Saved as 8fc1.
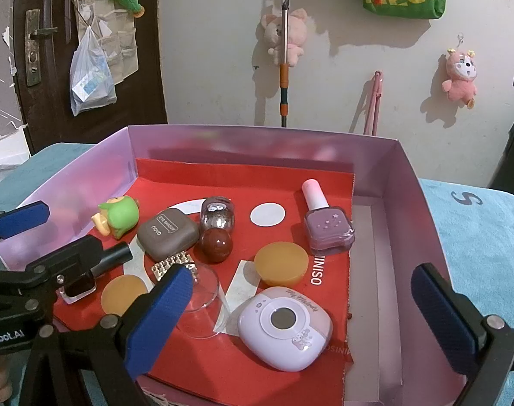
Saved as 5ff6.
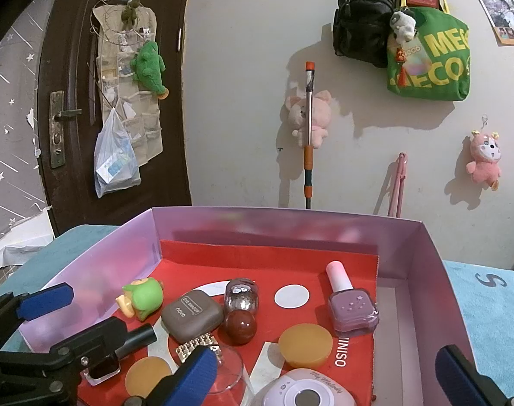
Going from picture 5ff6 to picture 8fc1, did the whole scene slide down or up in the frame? Up.
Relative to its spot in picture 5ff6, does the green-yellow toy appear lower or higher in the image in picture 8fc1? Higher.
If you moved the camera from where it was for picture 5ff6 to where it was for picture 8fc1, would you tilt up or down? Down.
